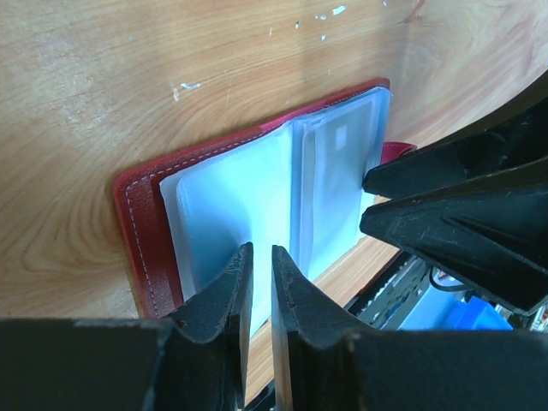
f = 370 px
Compute the depth of the point at (203, 71) in camera coordinates. [inches] Don't use digits. Five inches
Guess how far the point at (323, 125) is from the lens. [inches] Don't use digits. Six inches
From the camera's point of view, is the point at (333, 101) or the point at (102, 145) farther away? The point at (333, 101)
Of the point at (43, 280) and the point at (300, 252), which is a longer way from the camera? The point at (300, 252)
Straight-line distance, the point at (333, 101) to the point at (102, 145)? [inches] Don't use digits. Four inches
Along the viewing direction, how far away is the point at (168, 29)? [inches] Don't use digits. Four inches
